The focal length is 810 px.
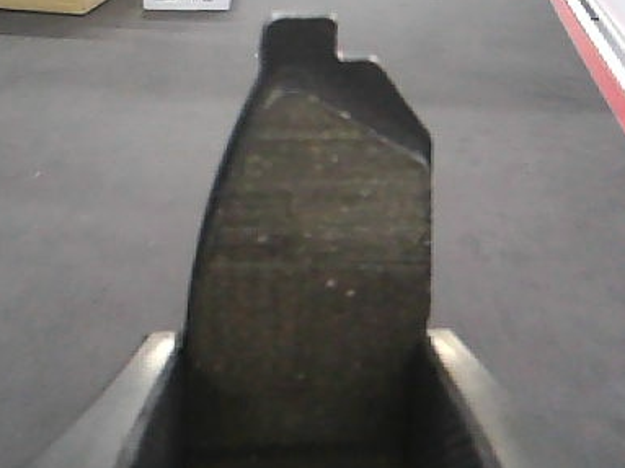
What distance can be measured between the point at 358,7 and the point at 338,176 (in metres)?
1.208

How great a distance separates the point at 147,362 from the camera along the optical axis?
0.376 ft

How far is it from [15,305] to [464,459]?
0.544 m

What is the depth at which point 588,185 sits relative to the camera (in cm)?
76.5

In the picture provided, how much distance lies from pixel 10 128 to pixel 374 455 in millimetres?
810

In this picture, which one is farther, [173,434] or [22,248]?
[22,248]

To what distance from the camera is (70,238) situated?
2.180 feet

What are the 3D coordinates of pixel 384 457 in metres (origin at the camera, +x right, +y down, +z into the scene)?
(0.011, 0.035, 0.129)

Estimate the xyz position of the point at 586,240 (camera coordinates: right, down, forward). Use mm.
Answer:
(228, 5, 680)

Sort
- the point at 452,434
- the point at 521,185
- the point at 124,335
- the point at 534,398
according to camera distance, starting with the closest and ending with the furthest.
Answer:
1. the point at 452,434
2. the point at 534,398
3. the point at 124,335
4. the point at 521,185

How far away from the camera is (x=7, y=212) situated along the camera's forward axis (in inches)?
27.59

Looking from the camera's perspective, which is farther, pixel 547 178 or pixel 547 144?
pixel 547 144

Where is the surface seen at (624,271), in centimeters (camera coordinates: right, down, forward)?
(24.4, 2.9, 64.0)

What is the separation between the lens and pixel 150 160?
792 millimetres

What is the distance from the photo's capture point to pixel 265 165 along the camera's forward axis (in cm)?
11.8

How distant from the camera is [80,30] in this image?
1.148 metres

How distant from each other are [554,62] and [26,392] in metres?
0.809

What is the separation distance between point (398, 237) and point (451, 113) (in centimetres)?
81.6

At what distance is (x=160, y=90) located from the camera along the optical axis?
952 millimetres

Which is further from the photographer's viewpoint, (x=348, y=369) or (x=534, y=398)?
(x=534, y=398)

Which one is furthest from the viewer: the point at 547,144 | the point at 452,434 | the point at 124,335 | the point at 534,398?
the point at 547,144

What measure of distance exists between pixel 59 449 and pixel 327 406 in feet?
0.148

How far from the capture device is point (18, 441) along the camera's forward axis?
1.574ft
